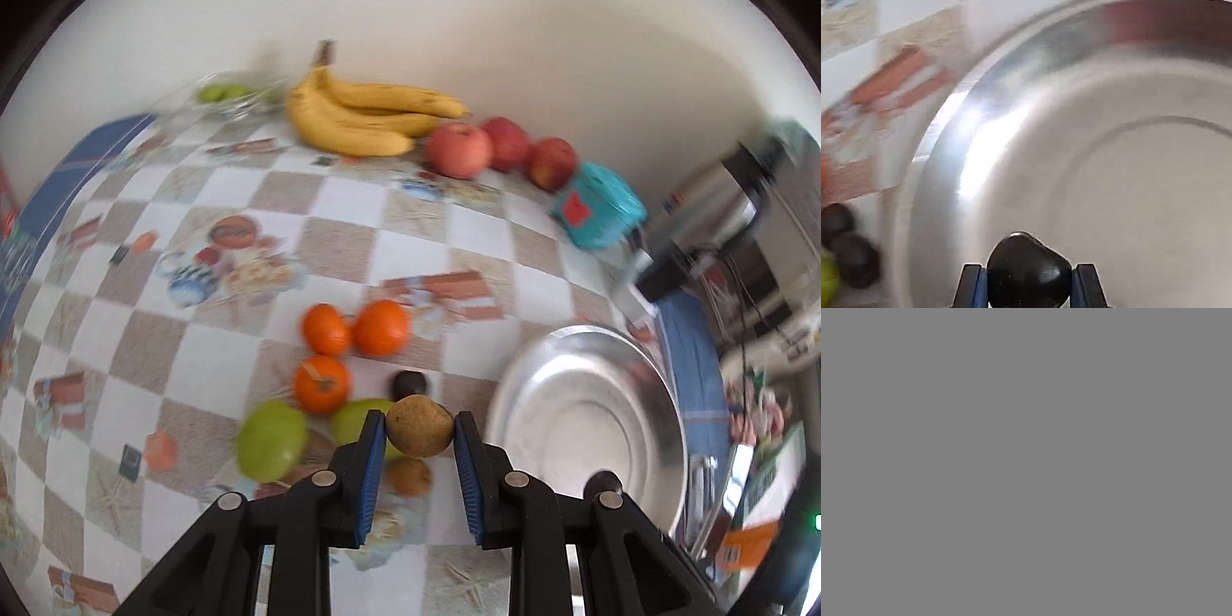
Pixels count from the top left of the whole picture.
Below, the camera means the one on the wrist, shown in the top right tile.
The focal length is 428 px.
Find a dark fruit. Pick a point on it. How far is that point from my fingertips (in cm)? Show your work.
Where the fingertips would meet: pixel (1027, 286), depth ≈ 12.9 cm
Dark fruit: pixel (1028, 286), depth ≈ 11.9 cm
Ahead = object depth - fingertip depth = 11.9 - 12.9 = -1.0 cm
Right of the fingertips ≈ 0.0 cm
Down from the fingertips ≈ -0.3 cm
Straight-line distance = √(ahead² + right² + down²) = √((-1.0)² + 0.0² + (-0.3)²) = 1.0 cm
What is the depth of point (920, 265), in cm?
17.0
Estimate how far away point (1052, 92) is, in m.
0.215
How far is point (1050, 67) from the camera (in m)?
0.212
